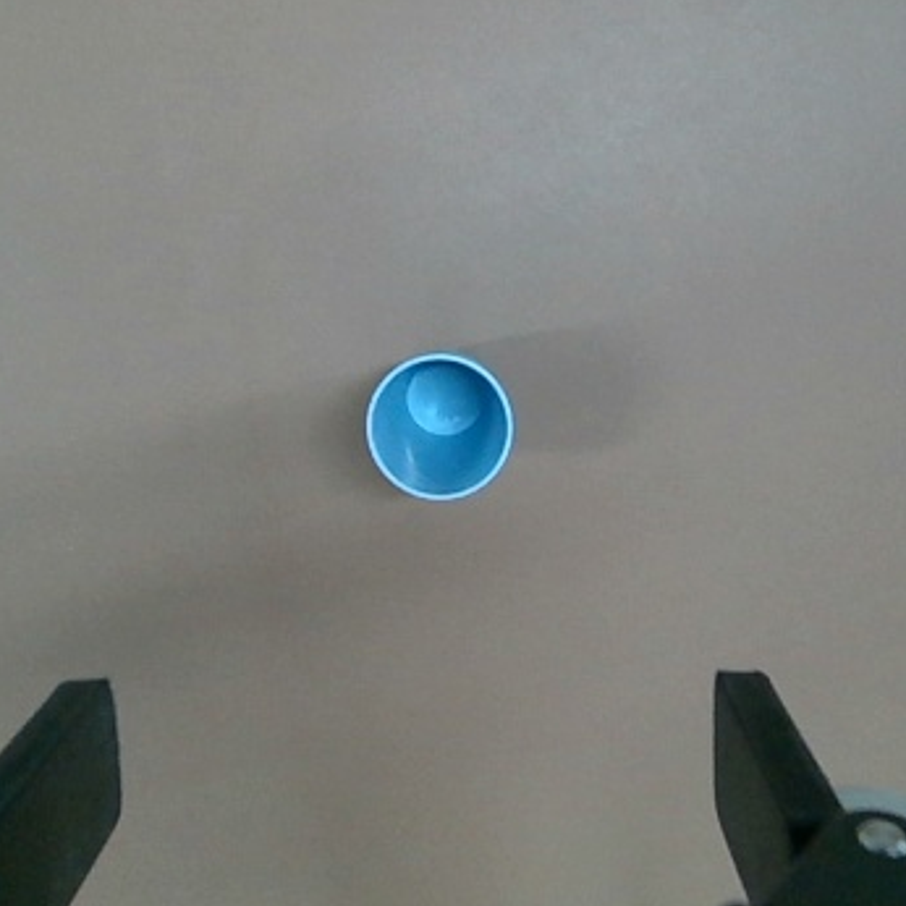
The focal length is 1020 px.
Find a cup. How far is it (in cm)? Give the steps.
Pixel: (438, 417)
Edge pixels: (367, 426), (514, 426)
Span in pixels = 514 - 367 = 147 px
Physical span ~ 8.5 cm
Distance from the camera = focal length * physical span / span in pixels = 1020 * 8.5 / 147 = 59.0 cm
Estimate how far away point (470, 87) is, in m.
0.62
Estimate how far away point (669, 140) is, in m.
0.62
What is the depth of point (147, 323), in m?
0.64
